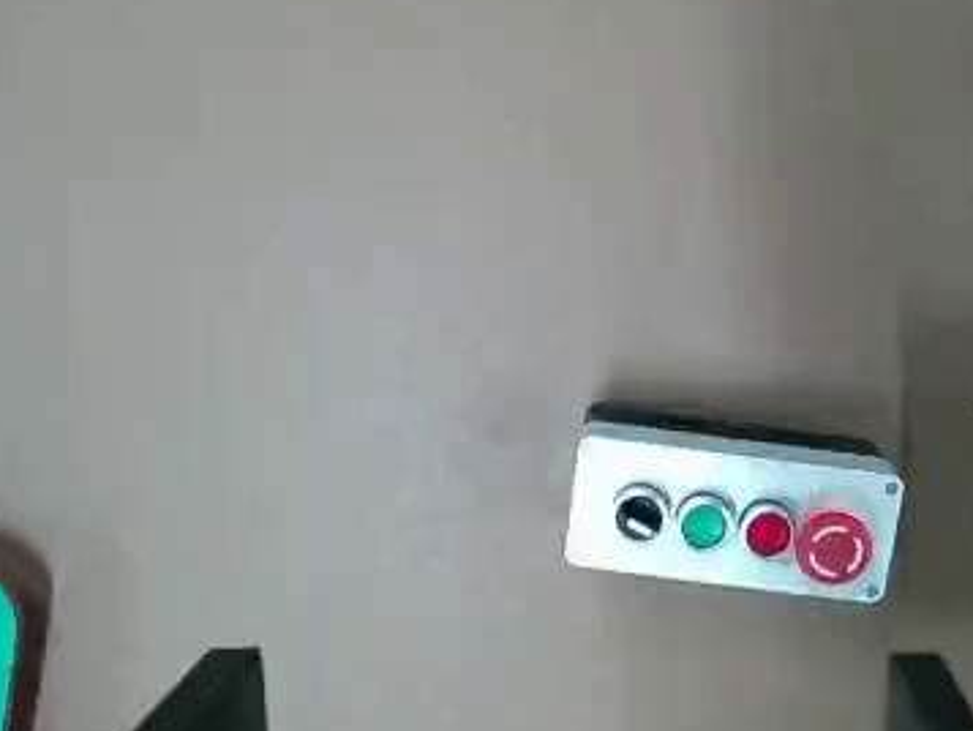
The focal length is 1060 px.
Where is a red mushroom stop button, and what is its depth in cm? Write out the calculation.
Location: (832, 549)
Edges: (835, 511), (835, 585)
Apparent span = 585 - 511 = 74 px
Real span ≈ 3.7 cm
Distance = focal length * real span / apparent span = 1060 * 3.7 / 74 = 53.0 cm
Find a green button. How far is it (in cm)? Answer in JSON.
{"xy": [704, 522], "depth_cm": 54.1}
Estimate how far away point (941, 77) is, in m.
0.579
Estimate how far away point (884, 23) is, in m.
0.574
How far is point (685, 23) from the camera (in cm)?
57.4
